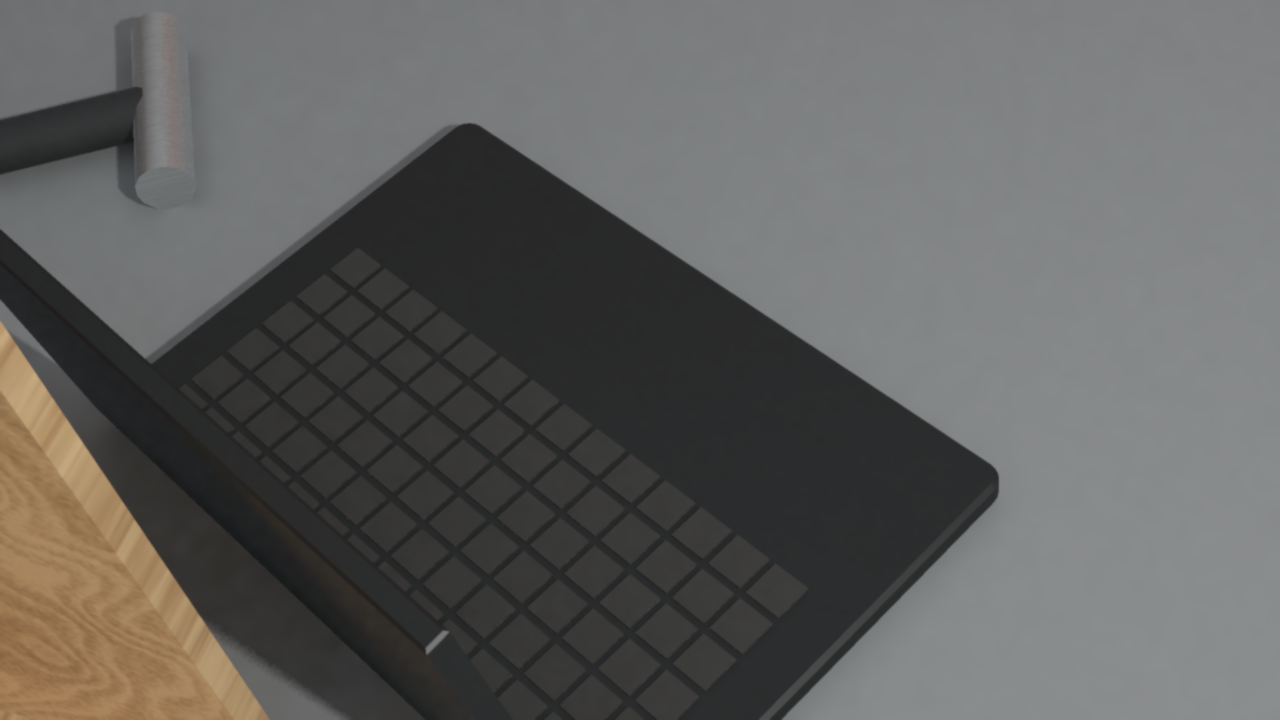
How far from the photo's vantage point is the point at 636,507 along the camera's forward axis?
682mm

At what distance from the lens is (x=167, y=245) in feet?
2.695

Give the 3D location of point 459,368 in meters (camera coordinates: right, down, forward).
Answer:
(-0.074, 0.003, 0.736)

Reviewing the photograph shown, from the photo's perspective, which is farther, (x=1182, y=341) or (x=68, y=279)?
(x=68, y=279)

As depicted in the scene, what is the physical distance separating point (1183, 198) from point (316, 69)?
16.23 inches

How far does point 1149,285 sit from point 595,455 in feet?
0.768

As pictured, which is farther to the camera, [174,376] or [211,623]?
[174,376]

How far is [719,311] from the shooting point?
73.5 centimetres

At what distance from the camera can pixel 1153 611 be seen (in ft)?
2.096

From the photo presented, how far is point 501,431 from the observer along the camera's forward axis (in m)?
0.713

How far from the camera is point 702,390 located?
2.336 feet

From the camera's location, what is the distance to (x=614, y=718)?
0.630 meters

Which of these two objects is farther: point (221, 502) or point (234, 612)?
point (234, 612)

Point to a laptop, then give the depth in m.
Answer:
[533,453], 0.704 m

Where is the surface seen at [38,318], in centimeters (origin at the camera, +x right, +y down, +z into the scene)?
(-20.1, -1.4, 60.1)

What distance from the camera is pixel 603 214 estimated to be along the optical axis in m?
0.778

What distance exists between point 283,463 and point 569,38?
26.8 centimetres

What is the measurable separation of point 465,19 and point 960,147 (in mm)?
258
